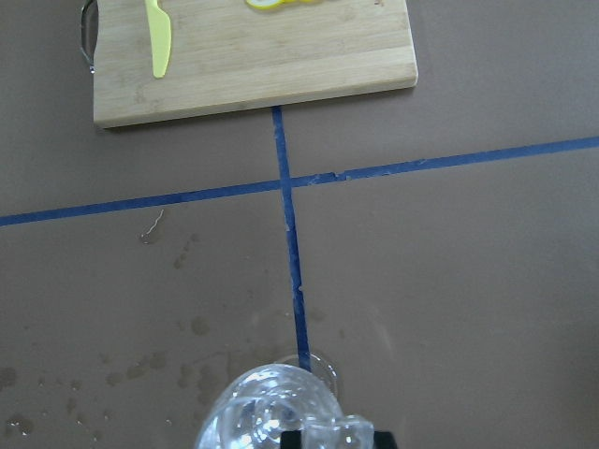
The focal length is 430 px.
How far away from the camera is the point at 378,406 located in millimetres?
377

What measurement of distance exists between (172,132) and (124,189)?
0.251 feet

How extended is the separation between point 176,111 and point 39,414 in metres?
0.316

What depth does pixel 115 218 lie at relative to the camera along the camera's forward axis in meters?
0.435

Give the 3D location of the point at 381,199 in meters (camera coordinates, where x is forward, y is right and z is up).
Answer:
(0.414, 0.077, 0.022)

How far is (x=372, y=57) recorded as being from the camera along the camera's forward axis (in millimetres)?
425

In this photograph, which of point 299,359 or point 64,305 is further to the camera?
point 64,305

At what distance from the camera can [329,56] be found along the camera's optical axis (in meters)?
0.429

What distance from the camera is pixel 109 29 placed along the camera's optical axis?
45.9 cm

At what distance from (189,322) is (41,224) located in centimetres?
18.8

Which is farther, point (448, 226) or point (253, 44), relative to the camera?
point (253, 44)

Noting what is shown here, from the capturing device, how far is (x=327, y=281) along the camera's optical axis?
40.3cm

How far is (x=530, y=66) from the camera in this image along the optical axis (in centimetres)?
42.6

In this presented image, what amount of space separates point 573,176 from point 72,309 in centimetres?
49.2

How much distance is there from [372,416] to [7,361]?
1.147 ft

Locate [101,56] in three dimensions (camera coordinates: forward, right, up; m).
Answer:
(0.453, -0.209, 0.175)

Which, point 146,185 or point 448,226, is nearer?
point 448,226

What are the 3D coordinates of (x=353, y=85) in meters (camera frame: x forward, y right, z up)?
(0.422, 0.051, 0.134)

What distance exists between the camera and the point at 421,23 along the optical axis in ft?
1.464

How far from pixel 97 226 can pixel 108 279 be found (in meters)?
0.055

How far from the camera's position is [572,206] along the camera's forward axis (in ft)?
1.300
